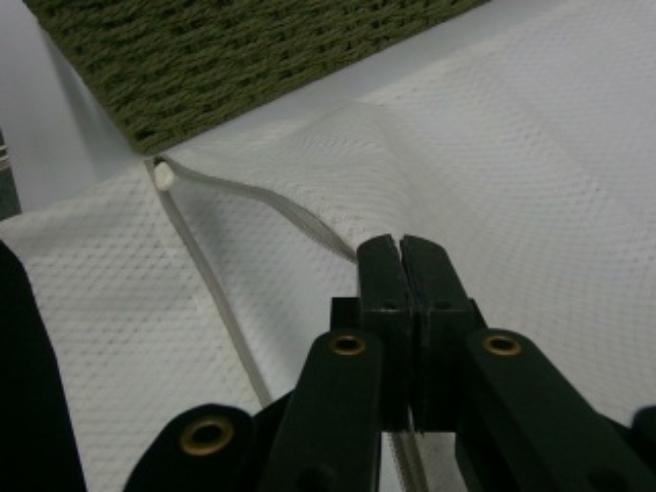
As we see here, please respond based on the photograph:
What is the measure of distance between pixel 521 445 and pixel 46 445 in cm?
33.7

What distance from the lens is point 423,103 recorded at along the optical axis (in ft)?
0.97

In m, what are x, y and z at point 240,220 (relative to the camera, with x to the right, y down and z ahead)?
(-0.050, -0.015, 0.265)

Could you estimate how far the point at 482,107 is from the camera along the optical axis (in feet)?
0.94

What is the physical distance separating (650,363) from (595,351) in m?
0.03

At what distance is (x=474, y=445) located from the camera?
0.226 ft

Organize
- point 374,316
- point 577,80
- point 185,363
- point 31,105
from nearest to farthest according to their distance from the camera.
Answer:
1. point 374,316
2. point 185,363
3. point 577,80
4. point 31,105

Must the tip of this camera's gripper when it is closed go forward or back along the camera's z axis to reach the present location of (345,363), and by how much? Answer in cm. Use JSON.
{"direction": "back", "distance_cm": 4.4}

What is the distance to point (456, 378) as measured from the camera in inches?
3.05

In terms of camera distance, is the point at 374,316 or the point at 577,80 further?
the point at 577,80

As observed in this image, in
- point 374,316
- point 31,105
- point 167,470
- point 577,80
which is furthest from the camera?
point 31,105

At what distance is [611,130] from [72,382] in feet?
1.11

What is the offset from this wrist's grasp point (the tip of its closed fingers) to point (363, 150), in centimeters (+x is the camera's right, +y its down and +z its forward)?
(0.5, -6.3, 15.1)

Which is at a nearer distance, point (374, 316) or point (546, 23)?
point (374, 316)

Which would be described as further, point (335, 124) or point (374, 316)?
point (335, 124)

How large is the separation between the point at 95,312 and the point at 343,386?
23.1 cm

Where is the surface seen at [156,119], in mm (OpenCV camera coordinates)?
(-106, -78, 284)

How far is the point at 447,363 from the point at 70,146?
1.058ft

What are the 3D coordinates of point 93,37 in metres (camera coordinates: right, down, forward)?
(-0.119, -0.106, 0.233)

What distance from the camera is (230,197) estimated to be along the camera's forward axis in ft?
0.89

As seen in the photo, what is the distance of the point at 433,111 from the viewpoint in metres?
0.29

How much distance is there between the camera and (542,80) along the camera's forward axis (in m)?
0.29

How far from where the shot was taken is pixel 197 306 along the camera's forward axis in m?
0.24

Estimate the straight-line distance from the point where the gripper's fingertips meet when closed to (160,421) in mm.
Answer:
163

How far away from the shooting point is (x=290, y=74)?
0.30m

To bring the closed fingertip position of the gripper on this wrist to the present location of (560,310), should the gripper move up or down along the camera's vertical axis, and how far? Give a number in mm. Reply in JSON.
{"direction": "down", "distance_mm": 26}

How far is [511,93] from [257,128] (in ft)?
0.56
